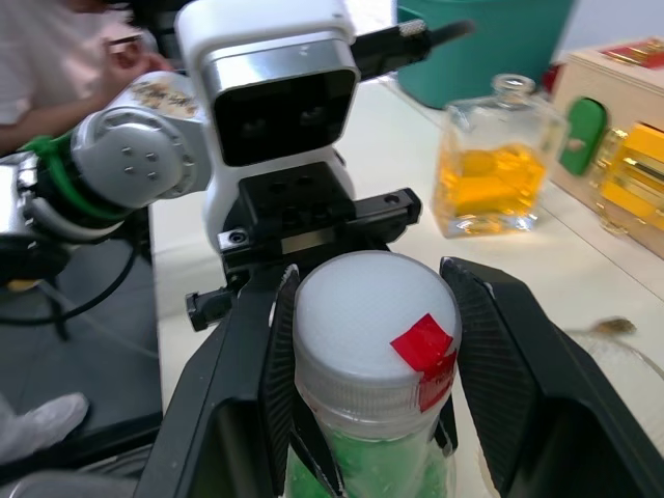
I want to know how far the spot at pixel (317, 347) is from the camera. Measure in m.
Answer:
0.080 metres
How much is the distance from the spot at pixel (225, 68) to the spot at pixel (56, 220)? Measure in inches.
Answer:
7.7 inches
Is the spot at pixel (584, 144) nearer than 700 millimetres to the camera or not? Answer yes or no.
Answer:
Yes
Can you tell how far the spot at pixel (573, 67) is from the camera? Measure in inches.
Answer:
16.0 inches
